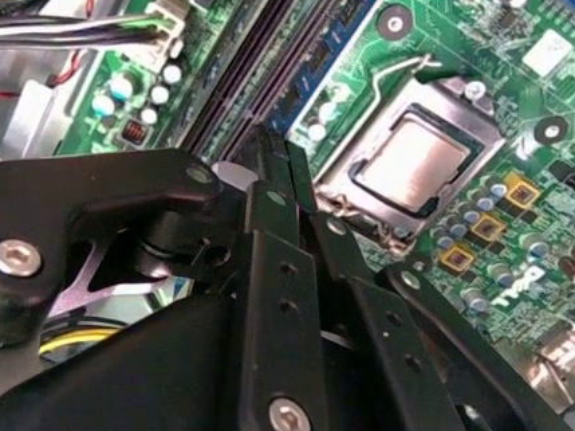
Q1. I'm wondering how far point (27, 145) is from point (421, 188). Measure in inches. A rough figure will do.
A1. 6 in.

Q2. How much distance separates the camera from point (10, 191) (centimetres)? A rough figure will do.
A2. 8 cm.

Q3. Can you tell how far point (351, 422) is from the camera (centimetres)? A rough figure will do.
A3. 8 cm.

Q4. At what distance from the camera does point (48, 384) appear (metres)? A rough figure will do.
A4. 0.06 m.

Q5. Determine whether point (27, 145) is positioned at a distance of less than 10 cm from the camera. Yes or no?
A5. No.

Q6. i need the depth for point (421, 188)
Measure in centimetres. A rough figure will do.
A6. 21 cm.

